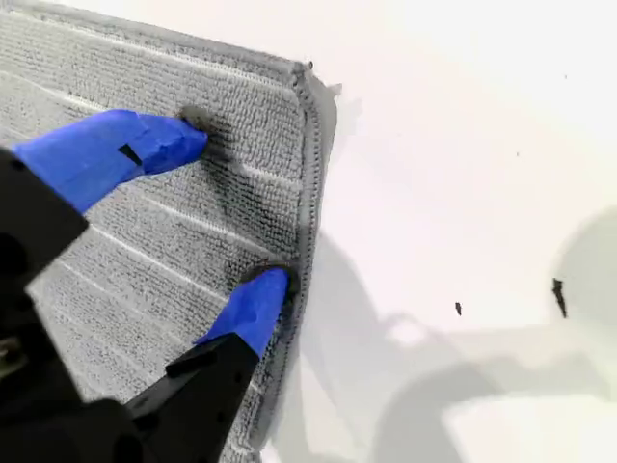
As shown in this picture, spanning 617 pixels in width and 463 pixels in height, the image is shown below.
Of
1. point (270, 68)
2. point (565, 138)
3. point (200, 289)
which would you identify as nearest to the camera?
point (565, 138)

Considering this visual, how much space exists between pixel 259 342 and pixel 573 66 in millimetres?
100

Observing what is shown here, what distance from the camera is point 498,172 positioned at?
106 millimetres

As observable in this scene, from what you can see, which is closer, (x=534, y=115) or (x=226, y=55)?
(x=534, y=115)

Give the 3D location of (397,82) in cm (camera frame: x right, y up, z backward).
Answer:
(2.2, 3.8, -11.1)

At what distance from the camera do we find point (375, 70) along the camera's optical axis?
113mm

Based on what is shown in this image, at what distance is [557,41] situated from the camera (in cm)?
9.5

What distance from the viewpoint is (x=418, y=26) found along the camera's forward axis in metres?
0.106

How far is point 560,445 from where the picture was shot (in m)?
0.115

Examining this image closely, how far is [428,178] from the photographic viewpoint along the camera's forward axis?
0.373 ft

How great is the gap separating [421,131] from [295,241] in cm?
5.3

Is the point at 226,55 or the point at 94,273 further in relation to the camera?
the point at 94,273

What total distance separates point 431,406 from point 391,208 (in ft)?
0.198

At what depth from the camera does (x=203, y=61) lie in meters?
0.139

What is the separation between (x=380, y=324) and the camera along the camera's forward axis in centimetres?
13.2

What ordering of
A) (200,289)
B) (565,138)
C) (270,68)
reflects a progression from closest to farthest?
1. (565,138)
2. (270,68)
3. (200,289)

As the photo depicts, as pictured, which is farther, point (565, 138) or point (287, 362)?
point (287, 362)

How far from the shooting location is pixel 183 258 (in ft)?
0.555

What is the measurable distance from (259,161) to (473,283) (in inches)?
2.91

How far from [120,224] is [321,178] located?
9.8 centimetres

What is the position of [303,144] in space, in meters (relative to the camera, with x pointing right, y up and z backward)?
(-0.003, 0.026, -0.129)

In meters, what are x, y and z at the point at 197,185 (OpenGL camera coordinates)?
(-0.041, 0.016, -0.156)

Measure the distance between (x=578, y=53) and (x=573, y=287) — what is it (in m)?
0.053
